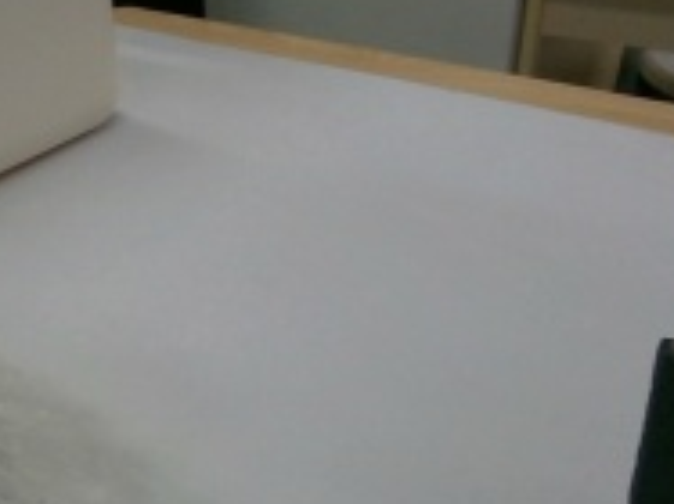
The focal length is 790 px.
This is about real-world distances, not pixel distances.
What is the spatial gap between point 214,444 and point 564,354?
0.396 feet

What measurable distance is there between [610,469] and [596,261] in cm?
11.1

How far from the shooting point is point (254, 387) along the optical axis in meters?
0.26

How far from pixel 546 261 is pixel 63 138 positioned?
0.26 metres

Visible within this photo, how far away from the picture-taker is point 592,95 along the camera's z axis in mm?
505

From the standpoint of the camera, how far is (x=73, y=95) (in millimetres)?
410

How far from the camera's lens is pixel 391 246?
33.1 centimetres

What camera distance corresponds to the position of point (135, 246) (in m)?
0.33

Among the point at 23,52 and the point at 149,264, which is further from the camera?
the point at 23,52

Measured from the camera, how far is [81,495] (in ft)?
0.70

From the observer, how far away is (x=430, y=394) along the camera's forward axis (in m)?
0.26

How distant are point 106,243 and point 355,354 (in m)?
0.13

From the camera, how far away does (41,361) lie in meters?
0.27

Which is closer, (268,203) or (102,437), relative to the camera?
(102,437)

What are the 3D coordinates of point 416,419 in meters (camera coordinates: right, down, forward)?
(0.024, 0.052, 0.244)

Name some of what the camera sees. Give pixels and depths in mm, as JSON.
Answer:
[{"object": "shuttlecock", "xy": [16, 502], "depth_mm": 211}]

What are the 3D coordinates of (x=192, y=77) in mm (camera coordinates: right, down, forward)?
(-94, -113, 511)

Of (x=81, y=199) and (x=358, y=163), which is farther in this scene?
(x=358, y=163)
